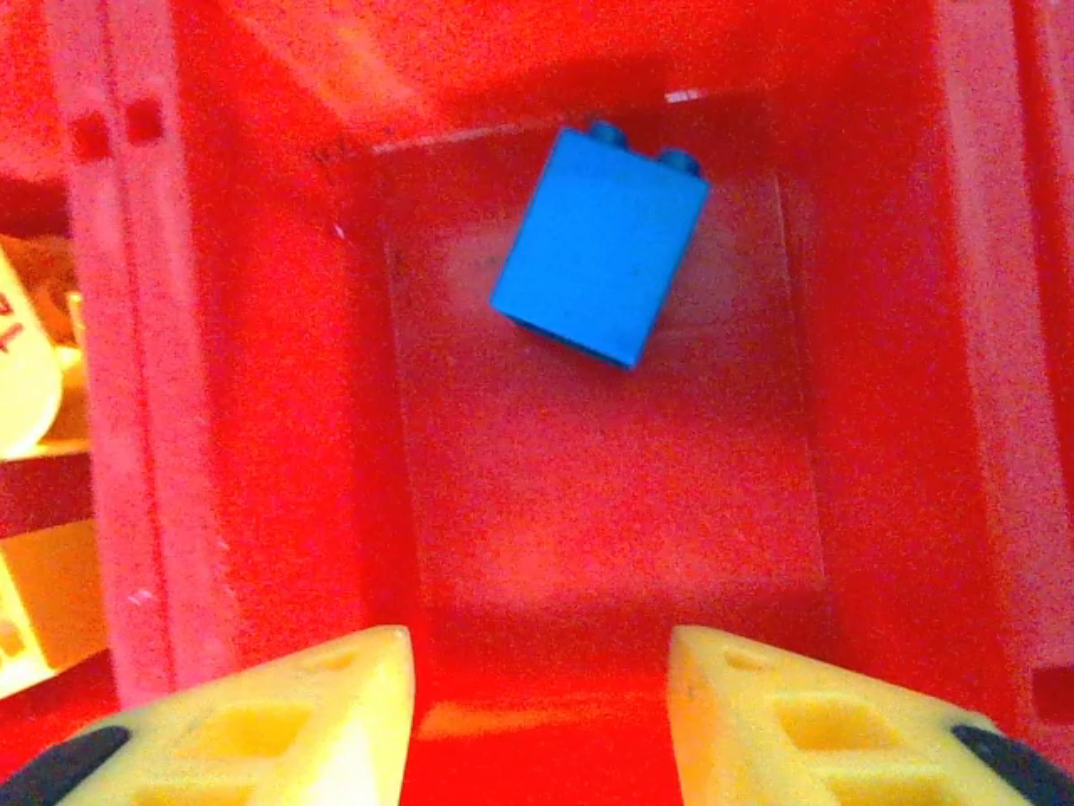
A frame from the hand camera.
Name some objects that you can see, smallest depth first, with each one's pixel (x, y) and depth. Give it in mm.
blue toy brick: [603, 239]; 134 mm
yellow toy block: [52, 618]; 149 mm

